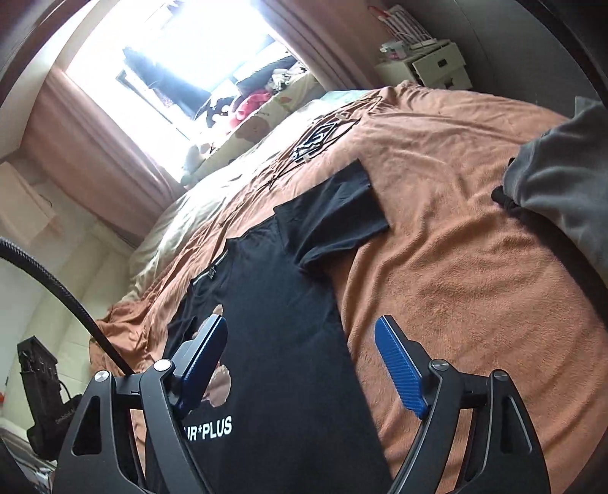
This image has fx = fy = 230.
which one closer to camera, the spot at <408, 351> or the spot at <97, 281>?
The spot at <408, 351>

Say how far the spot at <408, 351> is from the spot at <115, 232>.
179.9 cm

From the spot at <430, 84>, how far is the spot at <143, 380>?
151.4 cm

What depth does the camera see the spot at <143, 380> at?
6.1 cm

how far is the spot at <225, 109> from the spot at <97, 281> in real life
143.6 cm

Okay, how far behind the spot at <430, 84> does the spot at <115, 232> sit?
36.0 cm

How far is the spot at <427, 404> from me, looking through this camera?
5.9 cm

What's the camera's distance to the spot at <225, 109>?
143.8 cm

